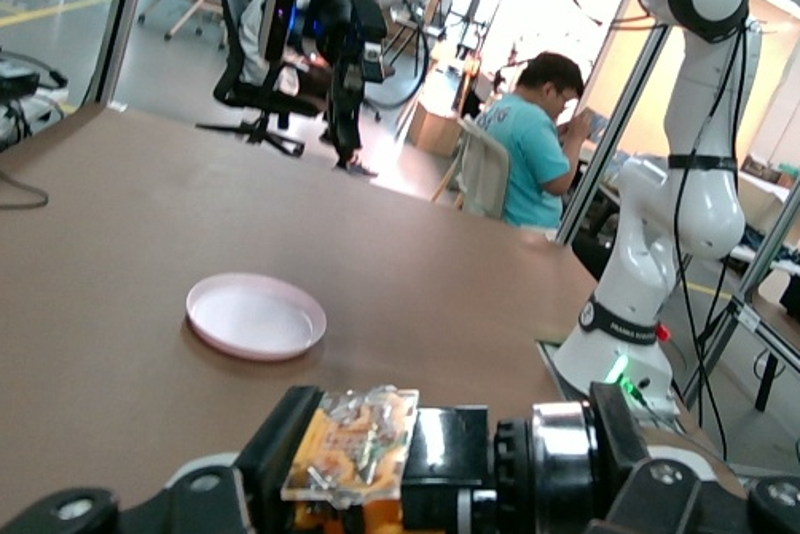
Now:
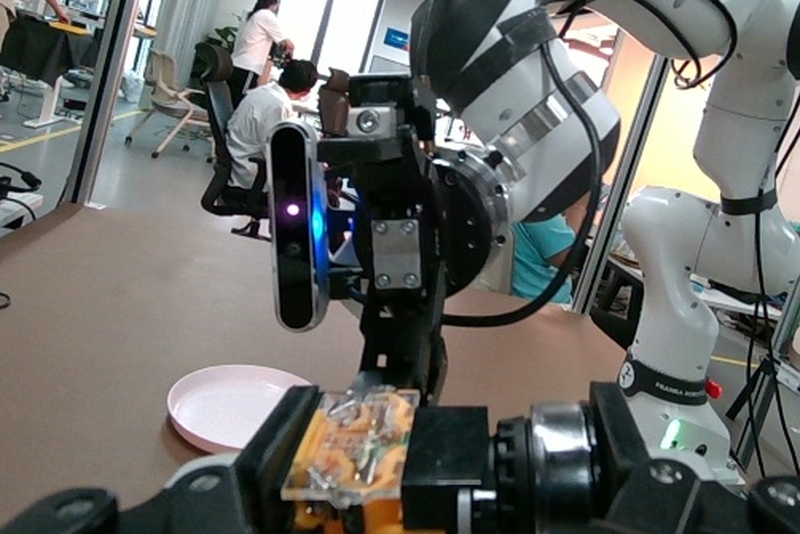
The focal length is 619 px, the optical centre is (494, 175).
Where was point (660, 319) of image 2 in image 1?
[619, 265]
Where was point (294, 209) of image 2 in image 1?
moved
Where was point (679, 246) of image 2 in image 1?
[649, 207]
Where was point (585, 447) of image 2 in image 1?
moved
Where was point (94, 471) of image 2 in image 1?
[127, 358]
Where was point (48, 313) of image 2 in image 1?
[81, 213]
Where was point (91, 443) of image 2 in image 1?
[124, 335]
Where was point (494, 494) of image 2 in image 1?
moved
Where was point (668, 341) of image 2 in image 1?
[624, 287]
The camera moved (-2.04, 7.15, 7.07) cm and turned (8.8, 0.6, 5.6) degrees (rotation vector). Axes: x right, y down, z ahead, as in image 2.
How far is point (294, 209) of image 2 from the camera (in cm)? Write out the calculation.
In image 1: it moved, so can't triangulate
Estimated depth: about 32.3 cm
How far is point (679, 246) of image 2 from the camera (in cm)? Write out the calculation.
In image 1: (649, 207)
Lens distortion: small
Without the rotation = (649, 207) rotated by (-8.8, -0.6, -5.6) degrees = (652, 288)
Disparity in y = 288 - 246 = 42 px
Pixels from centre = 288 - 175 = 113 px
Depth = (focal length * move down - pixels from centre * move ahead) / disparity = (619 * 7.15 - 113 * 7.07) / 42 = (4425.85 - 798.91) / 42 = 3626.94 / 42 = 86.4 cm
